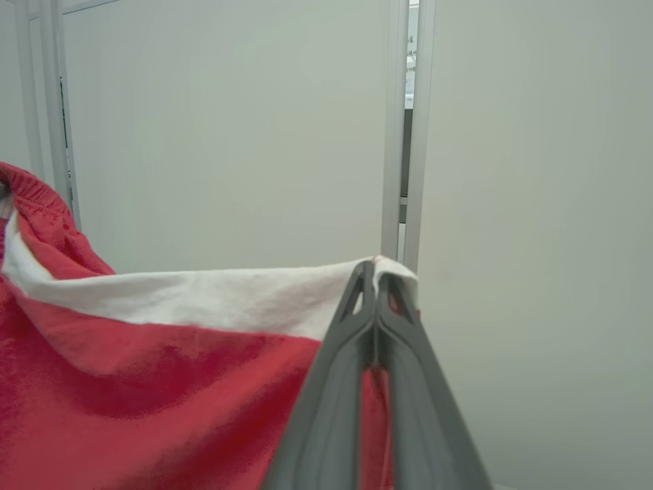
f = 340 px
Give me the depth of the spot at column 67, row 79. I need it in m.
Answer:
1.029 meters
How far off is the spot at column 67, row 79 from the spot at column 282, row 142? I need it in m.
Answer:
0.745 meters
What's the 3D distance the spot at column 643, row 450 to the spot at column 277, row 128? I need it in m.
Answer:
1.017 meters
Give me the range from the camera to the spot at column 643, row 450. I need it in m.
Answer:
0.567 meters
